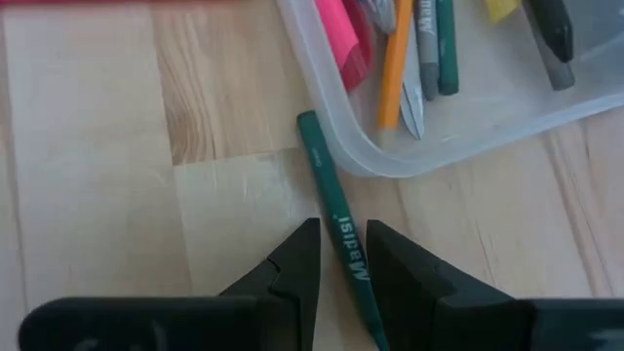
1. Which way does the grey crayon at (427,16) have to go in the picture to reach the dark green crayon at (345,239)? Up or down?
down
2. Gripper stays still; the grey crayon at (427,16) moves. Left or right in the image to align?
left
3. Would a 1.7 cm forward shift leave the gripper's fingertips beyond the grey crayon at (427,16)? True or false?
False.
